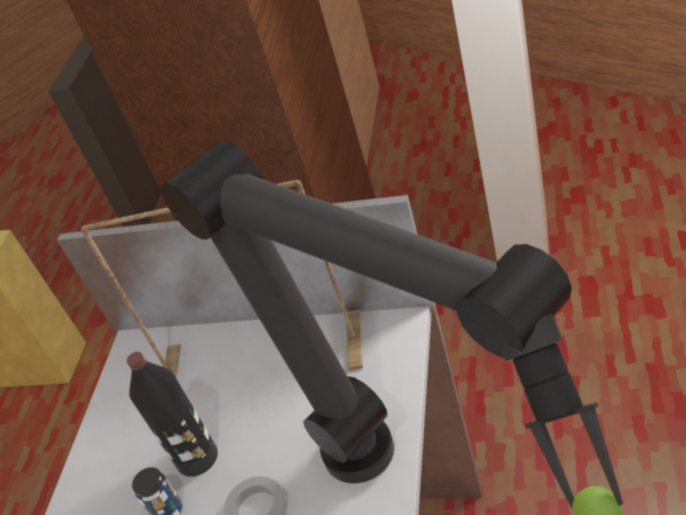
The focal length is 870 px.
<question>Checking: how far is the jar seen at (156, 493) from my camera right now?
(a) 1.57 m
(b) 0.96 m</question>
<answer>a</answer>
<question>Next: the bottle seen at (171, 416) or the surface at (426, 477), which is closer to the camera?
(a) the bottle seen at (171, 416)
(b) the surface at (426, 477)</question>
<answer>a</answer>
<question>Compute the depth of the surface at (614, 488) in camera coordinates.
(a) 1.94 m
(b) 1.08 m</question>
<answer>b</answer>
